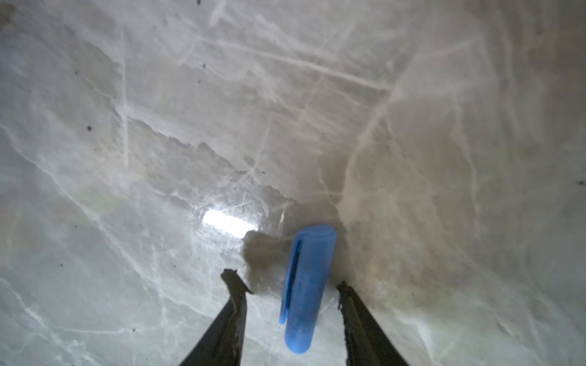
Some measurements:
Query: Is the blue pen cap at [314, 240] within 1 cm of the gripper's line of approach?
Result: No
